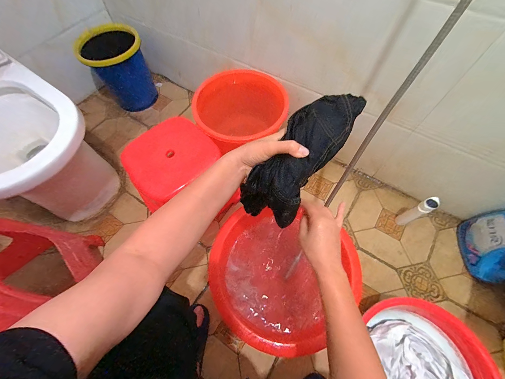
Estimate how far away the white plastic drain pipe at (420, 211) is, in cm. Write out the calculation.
Endpoints: (396, 223), (439, 199)
True size ≈ 17.0 cm
Size in the image = √((439 - 396)² + (223 - 199)²) = 49 px
Focal length ≈ 220 px
Depth = focal length · true size / size in the image = 220 · 17.0 / 49 = 76.3 cm
